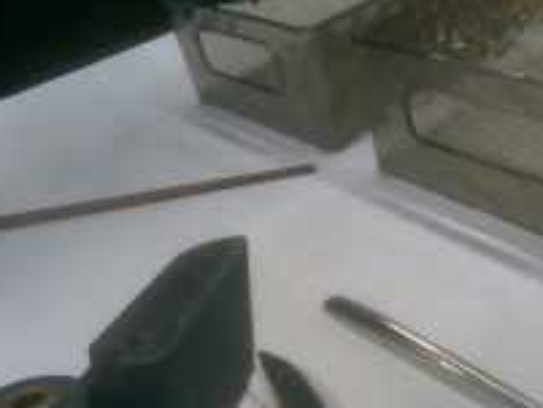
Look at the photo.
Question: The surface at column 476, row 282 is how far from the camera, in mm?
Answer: 240

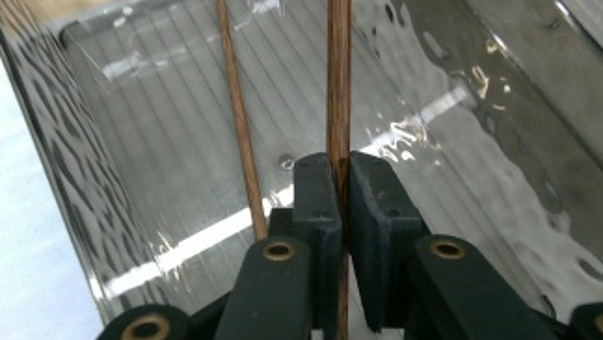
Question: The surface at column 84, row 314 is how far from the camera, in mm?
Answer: 176

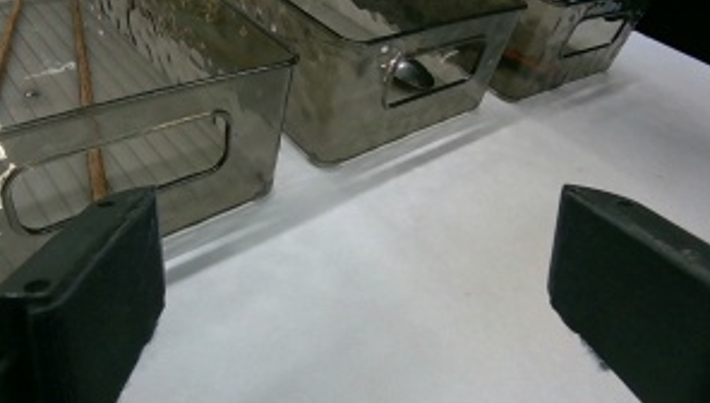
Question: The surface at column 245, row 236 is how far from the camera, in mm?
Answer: 238

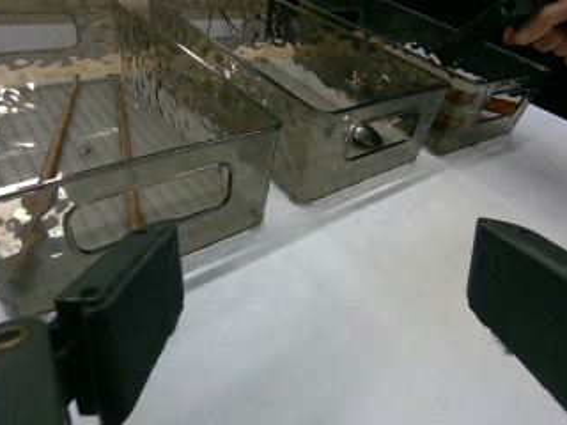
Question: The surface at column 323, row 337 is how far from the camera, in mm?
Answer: 205

